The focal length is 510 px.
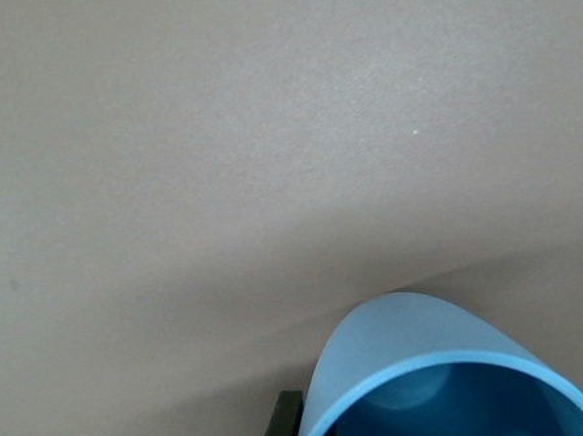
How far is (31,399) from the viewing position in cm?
23.8

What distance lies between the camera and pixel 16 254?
233 millimetres

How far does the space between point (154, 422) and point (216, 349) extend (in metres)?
0.04

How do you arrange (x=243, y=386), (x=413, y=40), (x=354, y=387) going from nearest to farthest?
(x=354, y=387) < (x=413, y=40) < (x=243, y=386)

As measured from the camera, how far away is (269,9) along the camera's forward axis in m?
0.21

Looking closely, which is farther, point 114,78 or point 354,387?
point 114,78

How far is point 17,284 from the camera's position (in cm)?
23.4

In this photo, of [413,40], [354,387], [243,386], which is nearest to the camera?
[354,387]

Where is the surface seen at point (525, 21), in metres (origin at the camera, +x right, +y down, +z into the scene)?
(0.094, -0.079, 0.199)

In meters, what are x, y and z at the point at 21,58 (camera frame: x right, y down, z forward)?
(-0.112, -0.067, 0.225)

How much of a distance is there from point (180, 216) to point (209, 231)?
14 mm

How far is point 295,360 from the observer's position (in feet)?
0.72

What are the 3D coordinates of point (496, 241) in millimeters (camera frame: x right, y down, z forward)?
(86, 10, 207)

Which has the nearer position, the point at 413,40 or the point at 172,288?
the point at 413,40

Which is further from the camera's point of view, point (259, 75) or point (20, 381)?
point (20, 381)

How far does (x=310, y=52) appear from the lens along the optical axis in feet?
0.69

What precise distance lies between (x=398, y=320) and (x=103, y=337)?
0.449 ft

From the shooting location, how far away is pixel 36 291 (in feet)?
0.76

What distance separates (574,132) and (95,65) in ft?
0.65

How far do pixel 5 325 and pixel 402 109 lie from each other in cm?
19.7

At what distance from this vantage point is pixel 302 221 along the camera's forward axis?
0.708 feet

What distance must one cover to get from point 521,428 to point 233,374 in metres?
0.12

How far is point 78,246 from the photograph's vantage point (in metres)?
0.23
